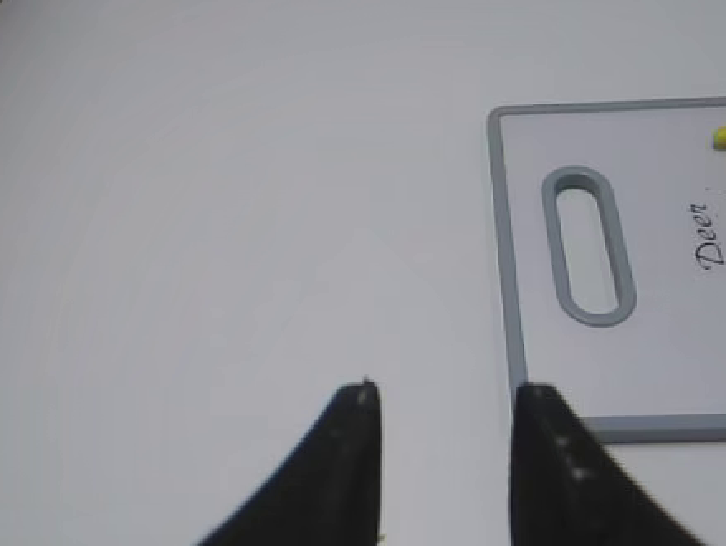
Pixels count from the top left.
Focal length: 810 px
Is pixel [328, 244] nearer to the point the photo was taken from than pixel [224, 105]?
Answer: yes
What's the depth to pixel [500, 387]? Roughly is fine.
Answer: 39 centimeters
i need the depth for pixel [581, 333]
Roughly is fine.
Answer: 40 centimeters
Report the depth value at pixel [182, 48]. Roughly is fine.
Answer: 59 centimeters
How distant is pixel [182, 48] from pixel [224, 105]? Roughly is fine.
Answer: 8 centimeters
